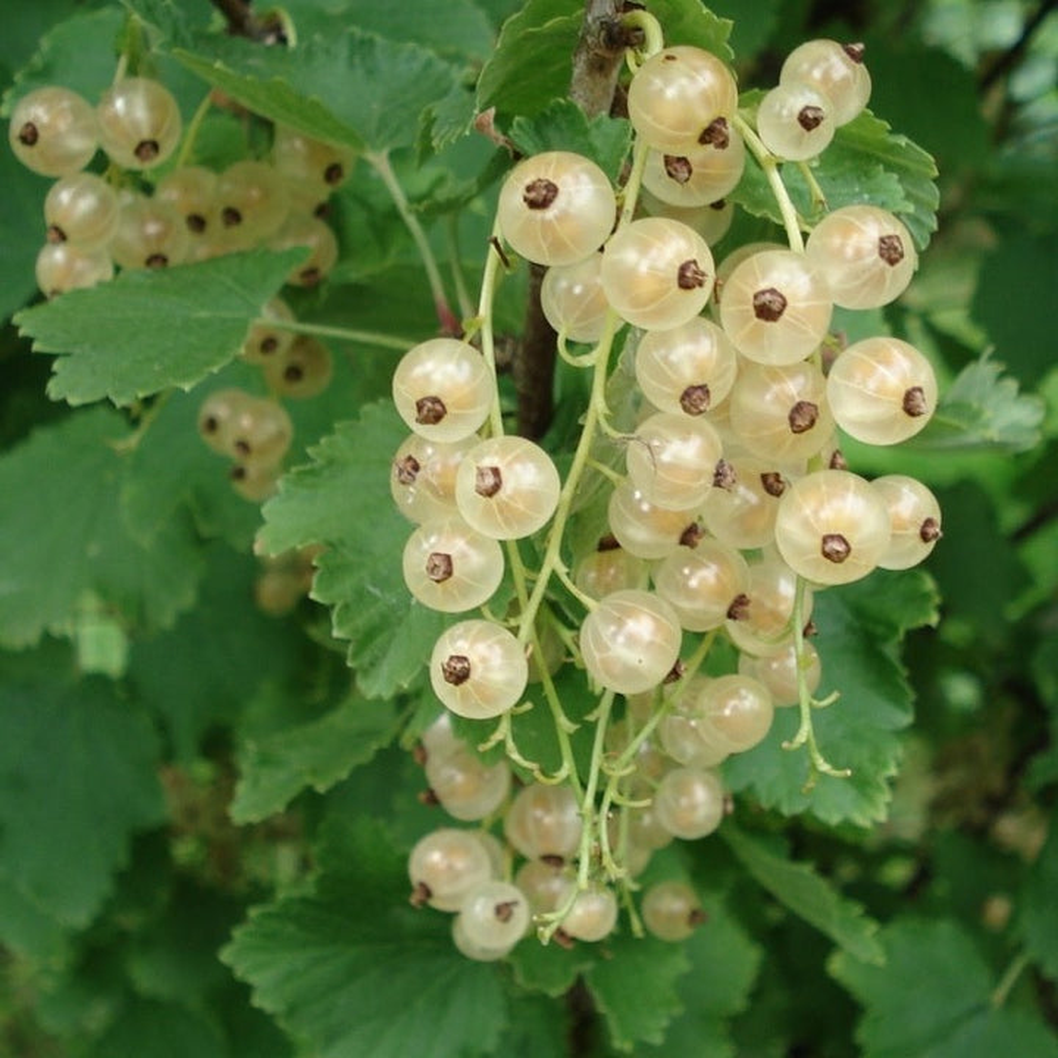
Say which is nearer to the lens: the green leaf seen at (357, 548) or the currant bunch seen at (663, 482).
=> the currant bunch
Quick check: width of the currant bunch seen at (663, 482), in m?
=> about 0.046 m
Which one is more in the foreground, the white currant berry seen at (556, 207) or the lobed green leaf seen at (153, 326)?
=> the white currant berry
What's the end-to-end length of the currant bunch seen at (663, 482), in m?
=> about 0.084 m
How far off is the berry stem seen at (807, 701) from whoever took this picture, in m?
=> about 0.178 m
